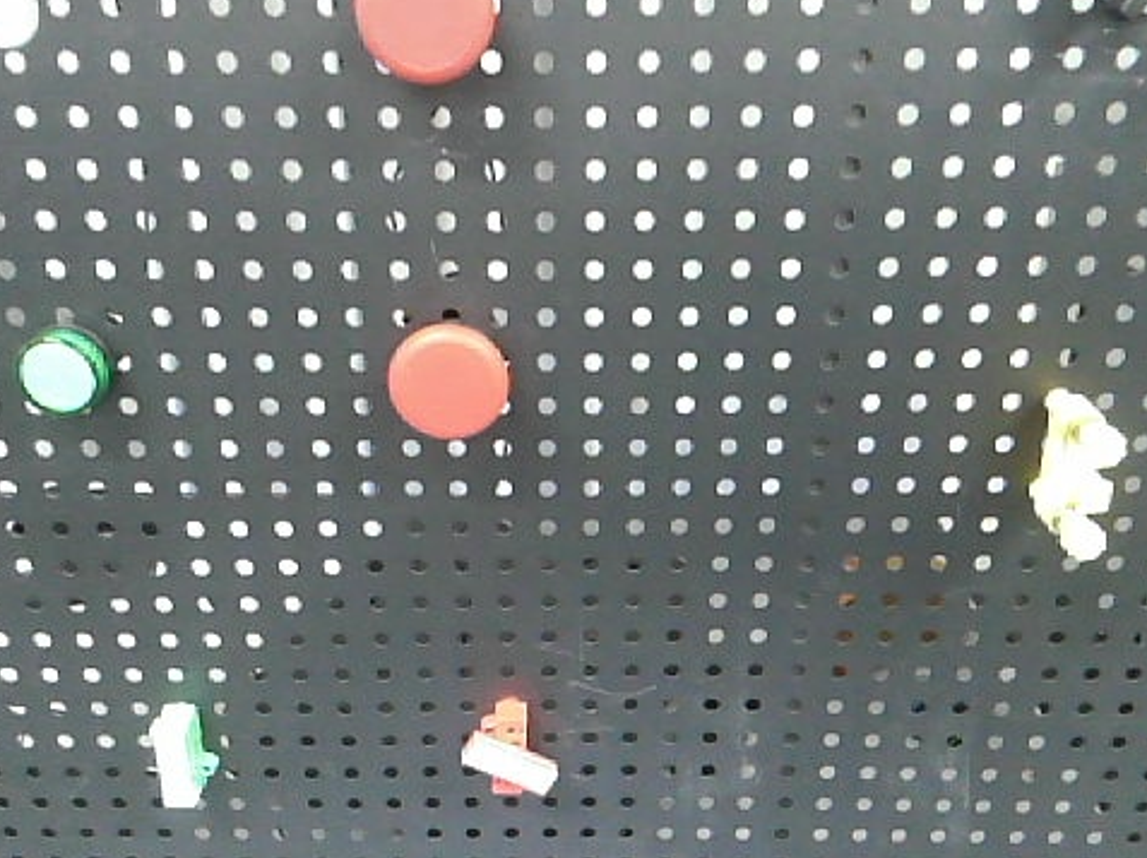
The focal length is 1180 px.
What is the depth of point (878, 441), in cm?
40.8
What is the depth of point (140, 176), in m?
0.372
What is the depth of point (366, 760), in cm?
47.0
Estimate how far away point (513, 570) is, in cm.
43.4
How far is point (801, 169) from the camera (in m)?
0.368
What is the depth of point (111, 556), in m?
0.429
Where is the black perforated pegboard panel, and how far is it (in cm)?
(763, 493), 41.8 cm
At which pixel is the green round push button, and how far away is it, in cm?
(63, 371), 38.7 cm
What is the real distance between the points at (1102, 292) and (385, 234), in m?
0.234
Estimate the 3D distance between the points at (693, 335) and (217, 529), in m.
0.182
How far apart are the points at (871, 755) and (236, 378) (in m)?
0.281
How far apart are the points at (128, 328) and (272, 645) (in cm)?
12.8
